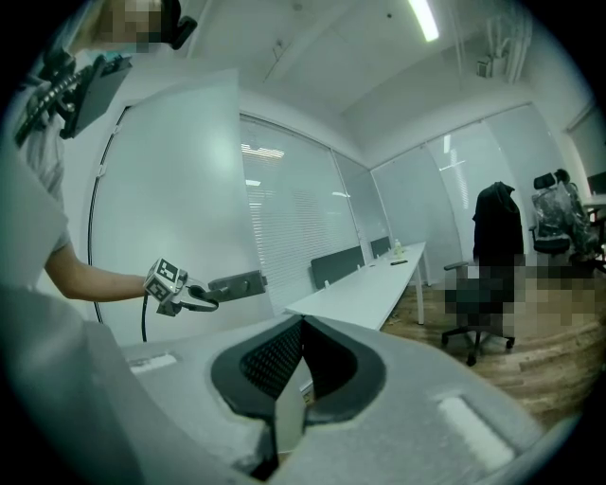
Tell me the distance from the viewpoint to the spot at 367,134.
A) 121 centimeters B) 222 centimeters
B) 222 centimeters
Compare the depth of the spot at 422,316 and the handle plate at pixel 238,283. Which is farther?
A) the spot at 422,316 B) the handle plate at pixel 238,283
A) the spot at 422,316
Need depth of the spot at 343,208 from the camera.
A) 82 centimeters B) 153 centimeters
B) 153 centimeters
